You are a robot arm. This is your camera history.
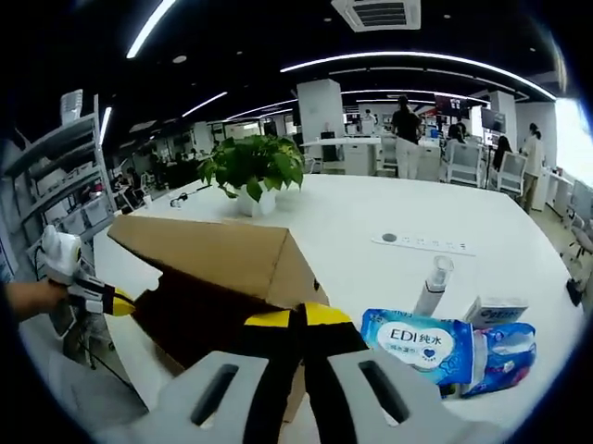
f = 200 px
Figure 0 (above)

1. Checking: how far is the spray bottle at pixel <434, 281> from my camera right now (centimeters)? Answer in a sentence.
I'd estimate 19.8 cm.
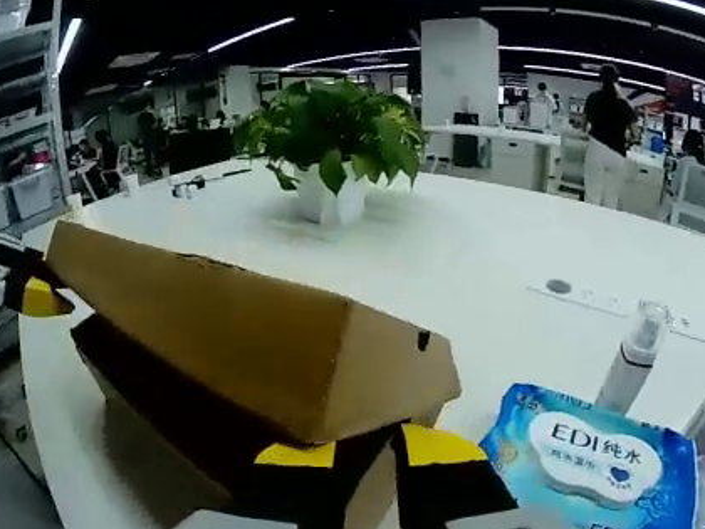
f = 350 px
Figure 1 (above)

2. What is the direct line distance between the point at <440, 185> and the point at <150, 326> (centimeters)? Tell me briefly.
About 95.7 cm apart.
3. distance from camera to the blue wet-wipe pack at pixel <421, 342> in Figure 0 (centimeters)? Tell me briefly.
Approximately 17.1 cm.
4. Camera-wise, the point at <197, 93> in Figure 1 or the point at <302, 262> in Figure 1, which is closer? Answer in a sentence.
The point at <302, 262> in Figure 1 is closer.
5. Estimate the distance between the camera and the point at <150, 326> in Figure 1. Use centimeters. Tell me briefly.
Around 12.0 cm.
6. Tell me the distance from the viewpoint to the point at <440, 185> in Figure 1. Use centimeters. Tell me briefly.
Looks like 98.2 cm.
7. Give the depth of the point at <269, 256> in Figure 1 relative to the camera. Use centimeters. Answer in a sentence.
The camera is 58.9 cm from the point at <269, 256> in Figure 1.
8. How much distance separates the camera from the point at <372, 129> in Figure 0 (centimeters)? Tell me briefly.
About 461.7 cm from the camera.
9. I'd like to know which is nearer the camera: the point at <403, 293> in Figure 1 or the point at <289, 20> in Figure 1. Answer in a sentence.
The point at <403, 293> in Figure 1 is closest.
